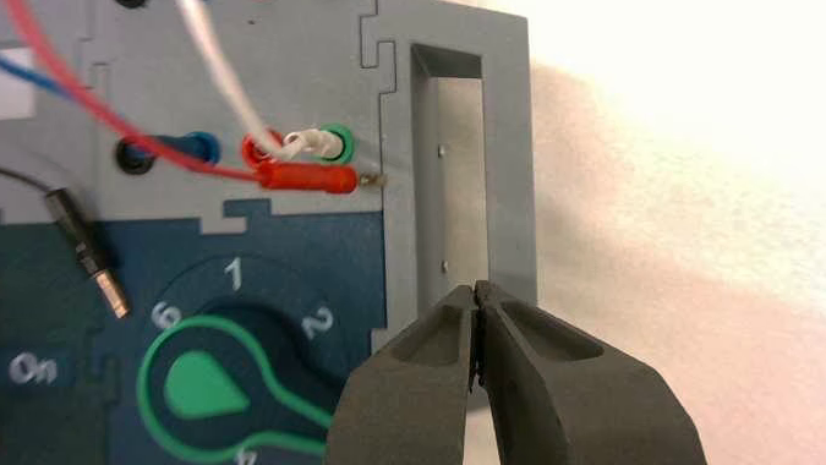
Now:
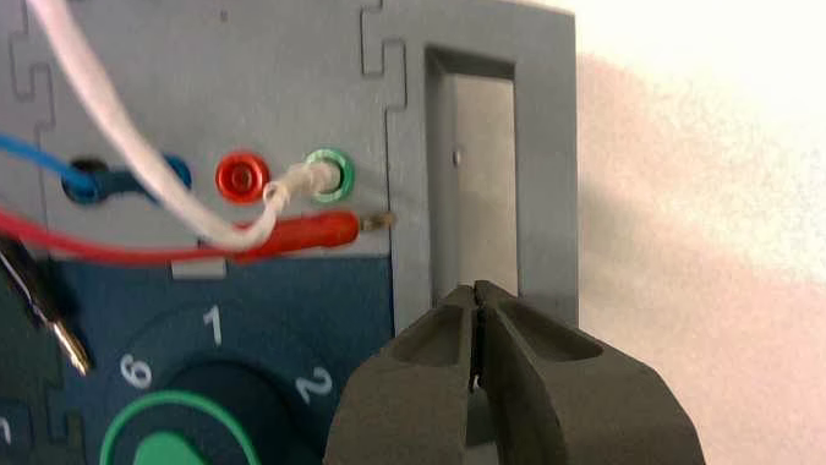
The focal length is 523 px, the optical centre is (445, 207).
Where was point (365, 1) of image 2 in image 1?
[364, 10]
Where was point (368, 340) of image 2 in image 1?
[364, 284]
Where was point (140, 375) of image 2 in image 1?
[170, 318]
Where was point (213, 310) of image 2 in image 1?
[235, 261]
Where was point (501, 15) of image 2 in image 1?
[470, 20]
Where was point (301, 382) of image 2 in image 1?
[307, 321]
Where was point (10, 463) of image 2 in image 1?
[52, 399]
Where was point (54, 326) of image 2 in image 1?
[100, 275]
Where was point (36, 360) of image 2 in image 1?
[81, 308]
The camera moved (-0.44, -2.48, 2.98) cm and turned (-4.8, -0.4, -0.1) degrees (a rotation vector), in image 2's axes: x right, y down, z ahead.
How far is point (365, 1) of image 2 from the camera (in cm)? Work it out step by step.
Match in image 1: (364, 10)
Lens distortion: small
Without the rotation = (364, 10) rotated by (4.8, 0.4, 0.1) degrees = (365, -42)
Parallax in y = -42 − 1 = -43 px
Pixels from centre = -42 − 207 = -249 px
Depth = (focal length × move down − pixels from centre × move ahead) / parallax = (523 × (-2.48) − (-249) × 2.98) / (-43) = (-1297.04 − (-742.02)) / (-43) = -555.02 / (-43) = 12.9 cm
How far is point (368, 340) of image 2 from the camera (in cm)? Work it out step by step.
Match in image 1: (364, 284)
Lens distortion: small
Without the rotation = (364, 284) rotated by (4.8, 0.4, 0.1) degrees = (368, 239)
Parallax in y = 239 − 340 = -101 px
Pixels from centre = 239 − 207 = 32 px
Depth = (focal length × move down − pixels from centre × move ahead) / parallax = (523 × (-2.48) − 32 × 2.98) / (-101) = (-1297.04 − 95.36) / (-101) = -1392.4 / (-101) = 13.8 cm
